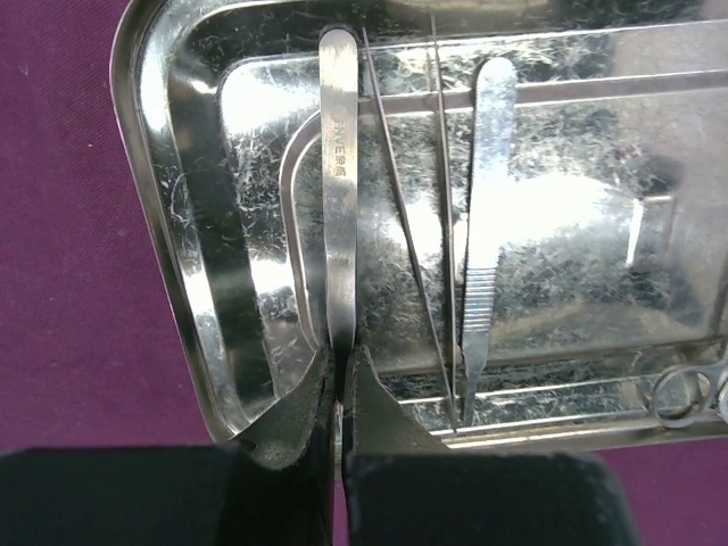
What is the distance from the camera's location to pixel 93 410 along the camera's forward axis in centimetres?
15.7

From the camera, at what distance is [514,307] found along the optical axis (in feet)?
0.499

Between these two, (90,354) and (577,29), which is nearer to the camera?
(577,29)

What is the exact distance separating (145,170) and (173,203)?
12mm

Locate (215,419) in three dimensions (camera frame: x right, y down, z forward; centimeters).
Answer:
(-5.6, 5.1, 15.9)

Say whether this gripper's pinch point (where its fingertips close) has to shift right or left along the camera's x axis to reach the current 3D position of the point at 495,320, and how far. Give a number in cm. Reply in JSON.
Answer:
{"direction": "right", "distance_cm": 5.1}

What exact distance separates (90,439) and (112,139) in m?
0.111

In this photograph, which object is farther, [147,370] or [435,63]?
[147,370]

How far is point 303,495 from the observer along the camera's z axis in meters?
0.047

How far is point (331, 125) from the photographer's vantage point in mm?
116

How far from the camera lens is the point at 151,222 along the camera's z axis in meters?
0.127

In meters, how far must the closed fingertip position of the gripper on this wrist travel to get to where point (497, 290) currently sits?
0.054

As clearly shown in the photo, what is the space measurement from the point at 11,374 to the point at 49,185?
7.1 centimetres

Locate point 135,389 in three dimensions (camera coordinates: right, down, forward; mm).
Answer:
(-83, 40, 155)

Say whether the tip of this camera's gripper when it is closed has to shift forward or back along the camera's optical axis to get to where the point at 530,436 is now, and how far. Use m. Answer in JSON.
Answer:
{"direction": "forward", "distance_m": 0.024}

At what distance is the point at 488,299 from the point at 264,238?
76 mm

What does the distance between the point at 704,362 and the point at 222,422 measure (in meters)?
0.182

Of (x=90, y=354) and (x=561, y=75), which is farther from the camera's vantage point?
(x=90, y=354)

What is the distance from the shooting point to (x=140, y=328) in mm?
146

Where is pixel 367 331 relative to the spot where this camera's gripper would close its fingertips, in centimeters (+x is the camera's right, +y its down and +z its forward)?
(0.7, -0.6, 0.4)

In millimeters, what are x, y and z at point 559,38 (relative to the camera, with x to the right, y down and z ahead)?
(51, -65, 120)

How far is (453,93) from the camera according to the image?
0.407ft

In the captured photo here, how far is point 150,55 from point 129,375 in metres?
0.103

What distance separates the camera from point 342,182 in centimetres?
12.0

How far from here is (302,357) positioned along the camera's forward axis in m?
0.155
